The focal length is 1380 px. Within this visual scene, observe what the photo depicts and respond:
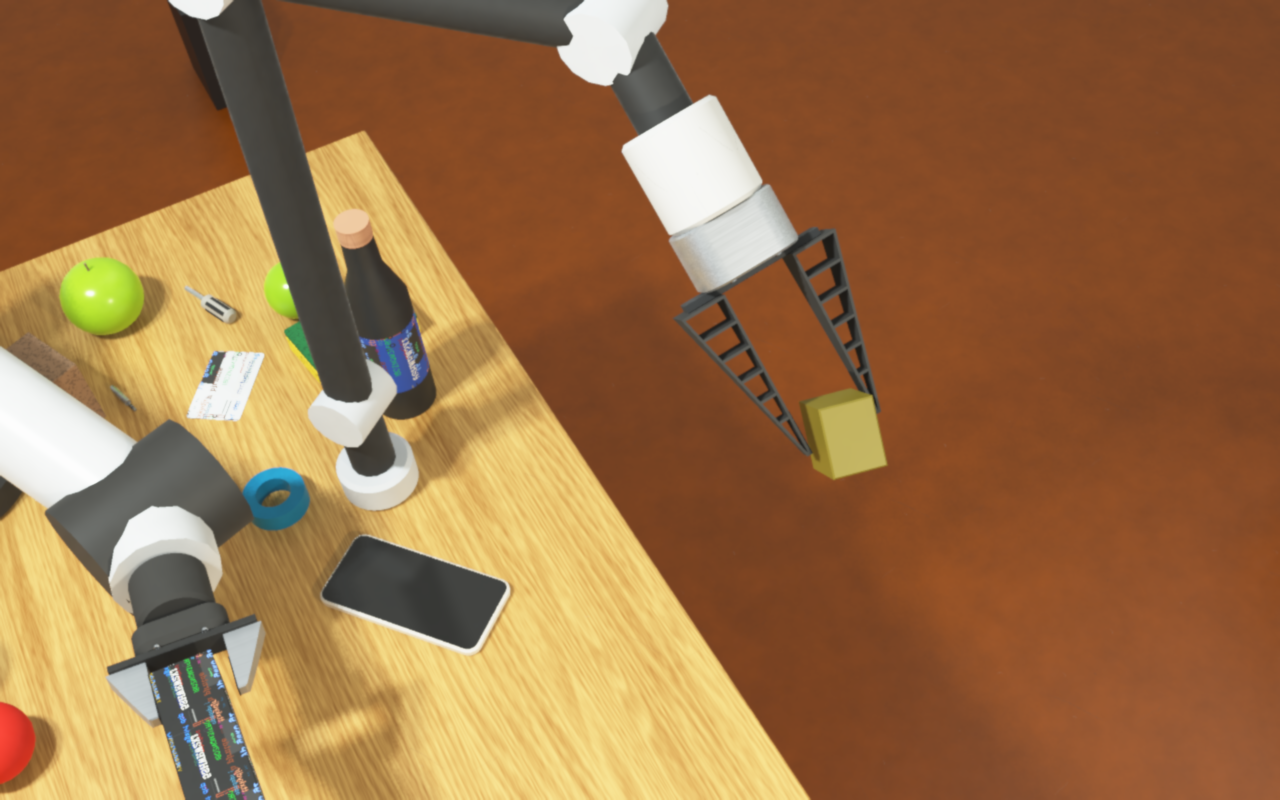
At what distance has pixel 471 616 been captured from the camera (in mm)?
1167

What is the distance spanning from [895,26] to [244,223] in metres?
1.789

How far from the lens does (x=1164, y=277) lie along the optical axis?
7.865ft

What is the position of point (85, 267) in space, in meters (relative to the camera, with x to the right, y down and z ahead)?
(-0.549, -0.131, 1.368)

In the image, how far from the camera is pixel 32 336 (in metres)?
1.312

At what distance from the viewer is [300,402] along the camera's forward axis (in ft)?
4.402

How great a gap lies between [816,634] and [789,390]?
1.508ft

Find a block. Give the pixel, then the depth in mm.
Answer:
[843,433], 907 mm

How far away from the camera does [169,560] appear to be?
1.013 metres

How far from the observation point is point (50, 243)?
104.26 inches

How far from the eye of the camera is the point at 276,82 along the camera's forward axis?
0.906 metres

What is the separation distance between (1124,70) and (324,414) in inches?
83.57

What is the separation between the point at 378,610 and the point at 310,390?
0.901 ft

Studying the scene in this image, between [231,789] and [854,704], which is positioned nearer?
[231,789]

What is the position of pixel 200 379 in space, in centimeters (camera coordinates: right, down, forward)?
(-43.6, -2.0, 137.0)

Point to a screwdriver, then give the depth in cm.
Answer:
[215,307], 140.9 cm

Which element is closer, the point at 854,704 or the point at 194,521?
the point at 194,521

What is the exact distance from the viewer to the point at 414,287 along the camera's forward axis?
1.430 m

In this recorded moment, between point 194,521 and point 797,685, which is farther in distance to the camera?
point 797,685
